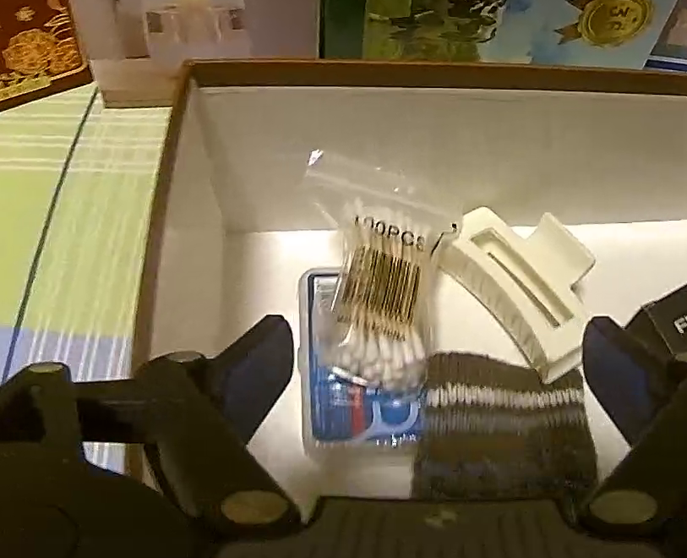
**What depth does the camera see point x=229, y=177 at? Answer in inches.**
About 10.9 inches from the camera.

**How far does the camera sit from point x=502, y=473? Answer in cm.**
23.4 centimetres, roughly.

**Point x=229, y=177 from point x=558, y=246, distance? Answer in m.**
Roughly 0.152 metres.

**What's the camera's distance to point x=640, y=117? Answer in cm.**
It's 24.3 centimetres away.

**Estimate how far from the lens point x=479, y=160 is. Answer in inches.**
Approximately 10.5 inches.

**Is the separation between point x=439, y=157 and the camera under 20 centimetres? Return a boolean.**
False

